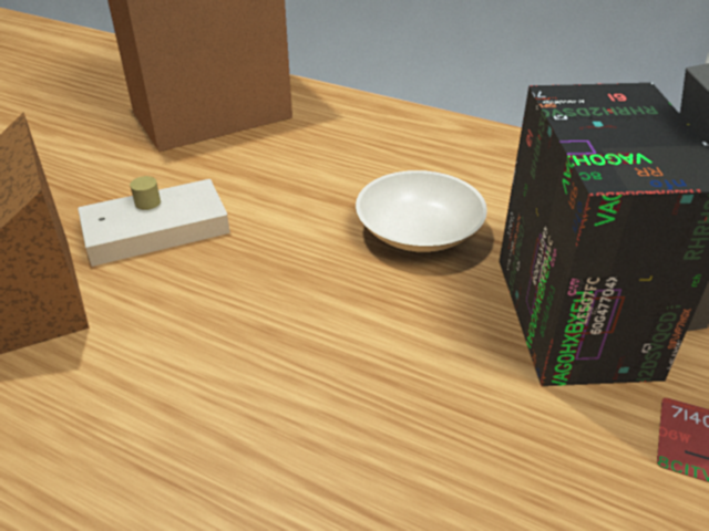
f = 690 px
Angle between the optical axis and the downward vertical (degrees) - 50 deg
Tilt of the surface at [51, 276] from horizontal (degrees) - 90 deg
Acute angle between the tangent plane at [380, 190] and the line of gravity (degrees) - 36 deg
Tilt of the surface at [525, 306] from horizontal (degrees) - 90 deg
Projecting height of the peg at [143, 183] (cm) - 1.9 centimeters
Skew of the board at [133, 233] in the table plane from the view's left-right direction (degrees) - 23 deg
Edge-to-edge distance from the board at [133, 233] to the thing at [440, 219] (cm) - 10.2 centimeters
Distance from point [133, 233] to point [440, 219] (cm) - 24.3 centimeters
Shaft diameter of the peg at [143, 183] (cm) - 2.1 centimeters
